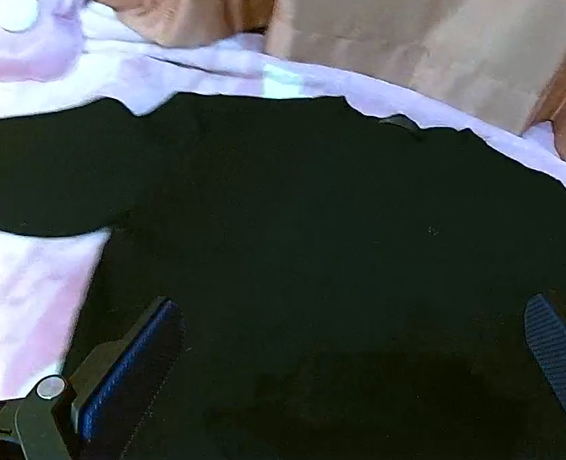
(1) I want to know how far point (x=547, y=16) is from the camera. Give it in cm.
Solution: 28.9
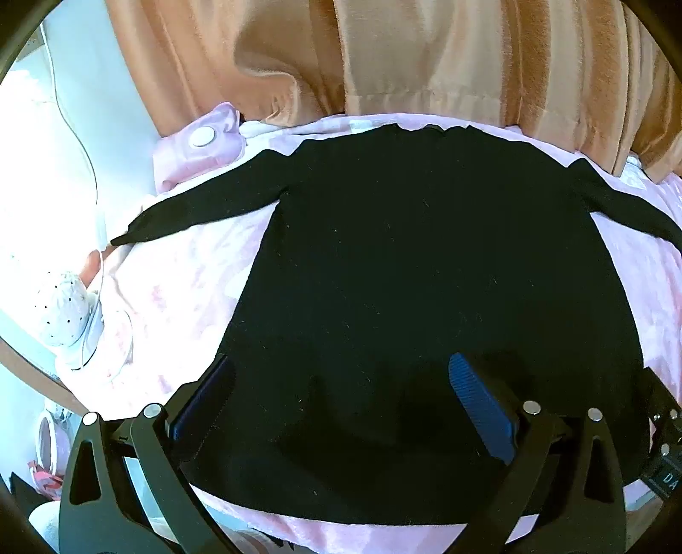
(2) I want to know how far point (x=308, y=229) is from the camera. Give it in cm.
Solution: 27.9
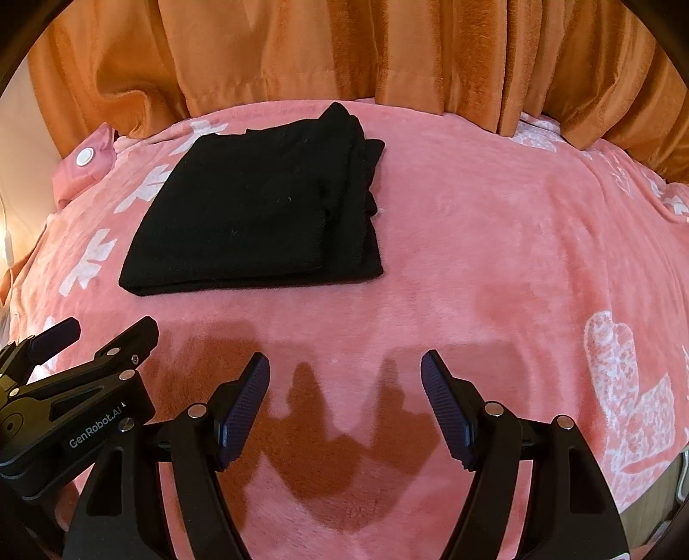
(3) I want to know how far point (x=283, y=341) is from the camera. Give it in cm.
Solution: 15.5
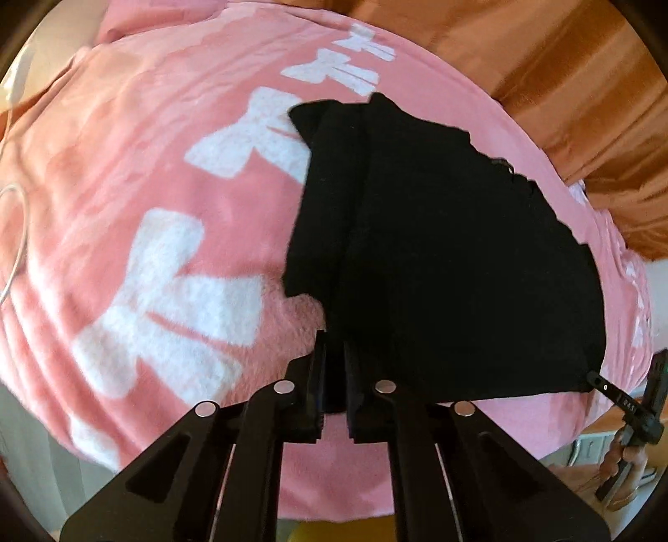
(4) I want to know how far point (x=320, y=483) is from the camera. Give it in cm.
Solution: 10.9
